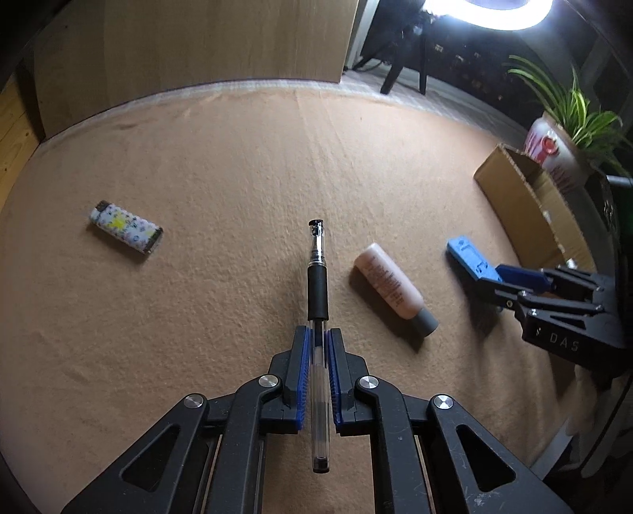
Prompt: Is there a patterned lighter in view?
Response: Yes.

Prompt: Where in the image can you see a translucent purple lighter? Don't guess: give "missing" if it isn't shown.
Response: missing

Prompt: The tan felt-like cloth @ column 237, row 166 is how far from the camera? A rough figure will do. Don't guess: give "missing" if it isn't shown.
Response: The depth is 0.19 m.

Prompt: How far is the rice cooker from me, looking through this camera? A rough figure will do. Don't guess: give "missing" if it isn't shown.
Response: missing

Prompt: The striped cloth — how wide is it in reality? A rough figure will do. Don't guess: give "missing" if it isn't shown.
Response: missing

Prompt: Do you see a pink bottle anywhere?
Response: Yes.

